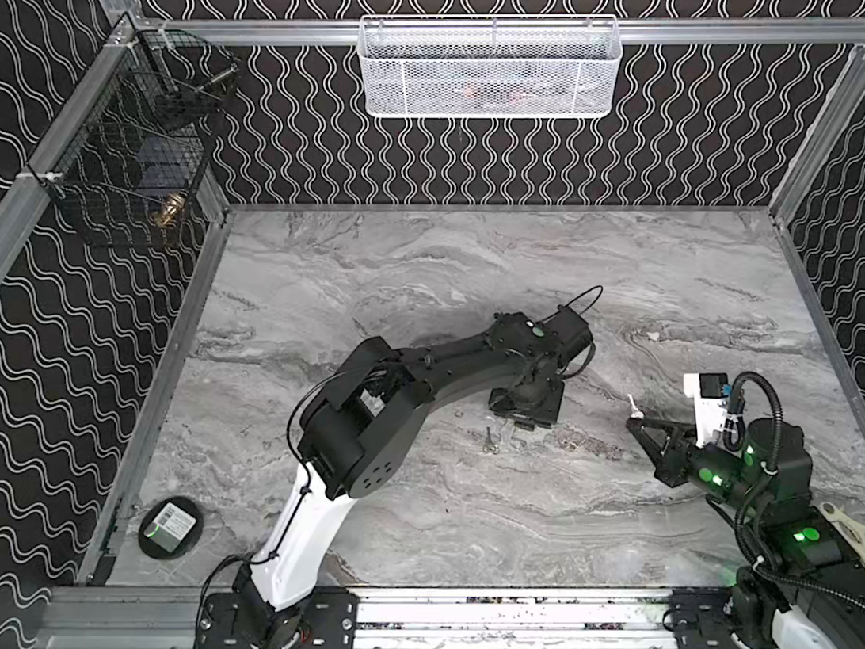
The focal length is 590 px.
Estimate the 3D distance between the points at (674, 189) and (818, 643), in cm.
84.0
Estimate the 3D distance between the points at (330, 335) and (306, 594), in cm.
47.0
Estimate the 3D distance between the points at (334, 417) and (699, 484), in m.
0.457
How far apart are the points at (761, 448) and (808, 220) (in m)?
0.731
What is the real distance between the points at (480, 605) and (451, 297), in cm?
50.2
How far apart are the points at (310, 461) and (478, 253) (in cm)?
64.6
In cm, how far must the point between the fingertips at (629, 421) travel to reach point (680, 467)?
10.7
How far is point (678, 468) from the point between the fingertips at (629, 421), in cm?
10.9
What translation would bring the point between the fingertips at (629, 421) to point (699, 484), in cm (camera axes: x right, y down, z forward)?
6.1, 5.4, -9.2
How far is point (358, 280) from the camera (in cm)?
111.5
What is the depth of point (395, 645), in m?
0.745
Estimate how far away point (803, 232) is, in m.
1.199
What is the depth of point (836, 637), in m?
0.565
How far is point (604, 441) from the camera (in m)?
0.919
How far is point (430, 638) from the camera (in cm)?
75.3
